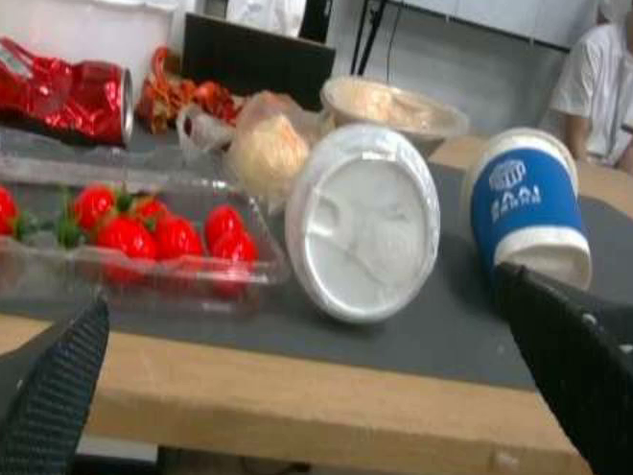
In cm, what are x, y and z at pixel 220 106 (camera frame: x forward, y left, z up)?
(47.9, 9.9, 10.1)

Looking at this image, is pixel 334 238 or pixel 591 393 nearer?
pixel 591 393

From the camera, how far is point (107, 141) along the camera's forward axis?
1.256 ft

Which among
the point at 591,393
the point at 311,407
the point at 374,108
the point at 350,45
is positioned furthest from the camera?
the point at 350,45

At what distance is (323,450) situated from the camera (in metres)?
0.21

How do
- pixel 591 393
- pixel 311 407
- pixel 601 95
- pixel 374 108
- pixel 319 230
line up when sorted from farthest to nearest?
pixel 601 95
pixel 374 108
pixel 319 230
pixel 311 407
pixel 591 393

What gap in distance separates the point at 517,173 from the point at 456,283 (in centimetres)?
7.6

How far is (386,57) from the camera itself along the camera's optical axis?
2.95m

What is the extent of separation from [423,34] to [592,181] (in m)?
2.35

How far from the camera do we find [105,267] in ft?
0.67

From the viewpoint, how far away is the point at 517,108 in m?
3.22

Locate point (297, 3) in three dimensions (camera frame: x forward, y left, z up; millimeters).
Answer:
(713, 28, 264)

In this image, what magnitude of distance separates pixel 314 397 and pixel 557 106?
6.829 ft

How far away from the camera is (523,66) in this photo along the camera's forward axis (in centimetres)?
313.4

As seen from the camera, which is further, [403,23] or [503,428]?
[403,23]

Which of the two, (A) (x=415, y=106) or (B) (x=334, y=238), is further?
(A) (x=415, y=106)

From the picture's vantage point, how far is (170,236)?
24.4 centimetres

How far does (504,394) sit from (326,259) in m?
0.11

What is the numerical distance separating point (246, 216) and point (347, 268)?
7.6 cm

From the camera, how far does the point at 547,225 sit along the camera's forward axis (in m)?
0.32

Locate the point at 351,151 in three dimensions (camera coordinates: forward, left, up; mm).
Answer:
(246, -18, 33)

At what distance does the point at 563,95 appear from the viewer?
199.1 cm

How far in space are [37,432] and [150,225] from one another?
0.18m
